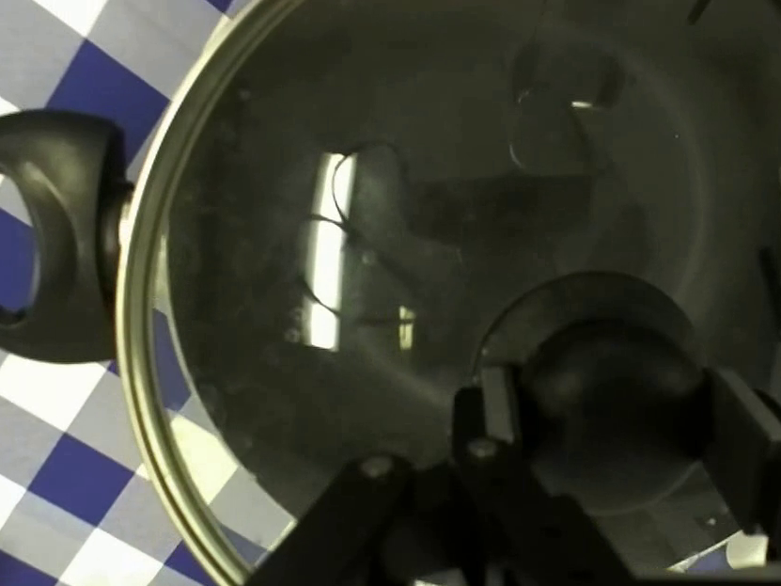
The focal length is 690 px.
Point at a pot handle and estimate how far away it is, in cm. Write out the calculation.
Pixel: (53, 150)
Endpoints: (7, 351), (31, 111)
Apparent size = sqrt((31 - 7)^2 + (351 - 111)^2) = 241 px
True size ≈ 7.6 cm
Distance = focal length * true size / apparent size = 690 * 7.6 / 241 = 21.8 cm
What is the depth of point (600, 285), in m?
0.168
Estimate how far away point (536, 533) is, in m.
0.097
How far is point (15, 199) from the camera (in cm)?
31.1
